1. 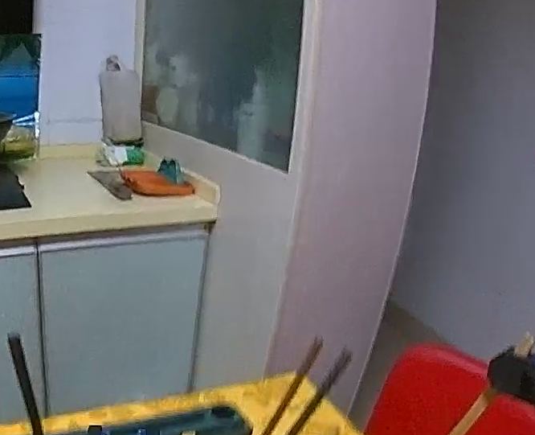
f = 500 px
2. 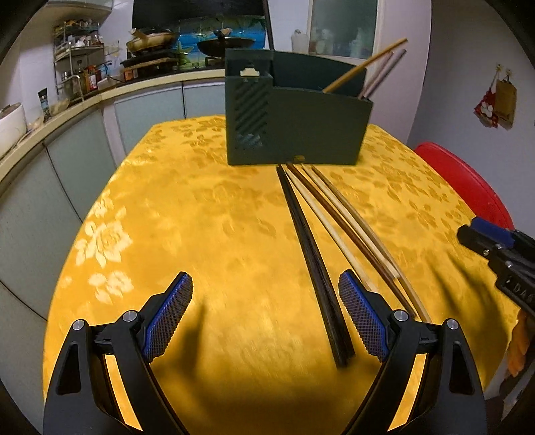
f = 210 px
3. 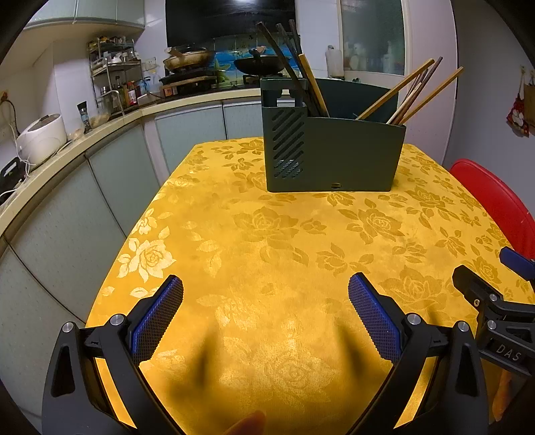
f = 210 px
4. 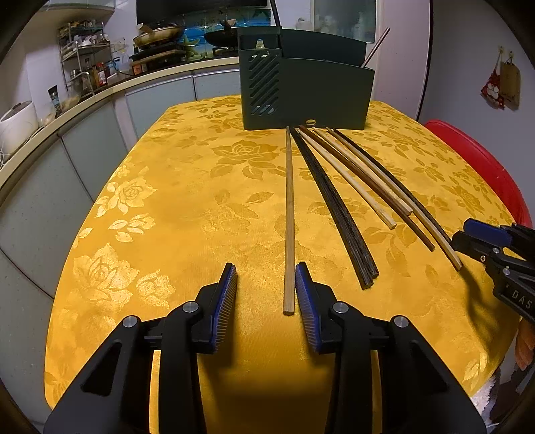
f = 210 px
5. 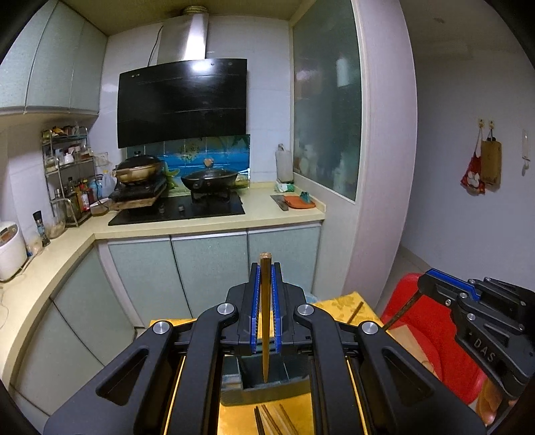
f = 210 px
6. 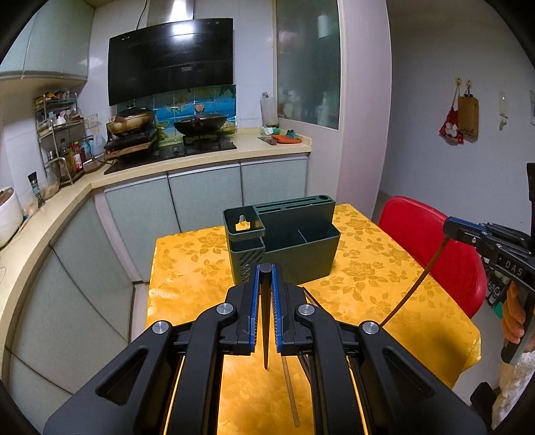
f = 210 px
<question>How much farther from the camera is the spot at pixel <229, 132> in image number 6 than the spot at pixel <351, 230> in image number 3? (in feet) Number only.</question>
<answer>3.8</answer>
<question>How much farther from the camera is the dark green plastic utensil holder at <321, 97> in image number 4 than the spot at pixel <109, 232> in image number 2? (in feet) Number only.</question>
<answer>0.3</answer>
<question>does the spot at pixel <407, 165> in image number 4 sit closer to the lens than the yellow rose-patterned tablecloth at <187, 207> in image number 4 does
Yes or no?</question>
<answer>no</answer>
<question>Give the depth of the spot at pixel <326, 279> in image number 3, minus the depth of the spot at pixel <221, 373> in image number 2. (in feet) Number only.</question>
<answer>0.3</answer>
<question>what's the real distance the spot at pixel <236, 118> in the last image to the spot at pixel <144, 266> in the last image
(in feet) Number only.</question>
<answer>3.9</answer>
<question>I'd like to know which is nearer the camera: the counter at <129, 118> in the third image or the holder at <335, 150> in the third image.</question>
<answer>holder</answer>
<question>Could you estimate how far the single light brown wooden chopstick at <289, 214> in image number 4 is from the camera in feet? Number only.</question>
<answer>0.5</answer>
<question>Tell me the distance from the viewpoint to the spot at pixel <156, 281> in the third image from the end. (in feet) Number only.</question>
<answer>0.4</answer>
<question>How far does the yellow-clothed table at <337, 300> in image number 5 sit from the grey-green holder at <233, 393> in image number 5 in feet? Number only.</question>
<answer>1.5</answer>
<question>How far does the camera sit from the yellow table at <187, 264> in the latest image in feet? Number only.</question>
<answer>1.5</answer>
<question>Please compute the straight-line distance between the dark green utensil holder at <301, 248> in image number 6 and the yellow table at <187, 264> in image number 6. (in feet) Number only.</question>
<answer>0.9</answer>
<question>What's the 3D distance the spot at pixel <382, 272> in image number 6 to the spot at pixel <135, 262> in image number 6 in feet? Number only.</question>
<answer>4.1</answer>
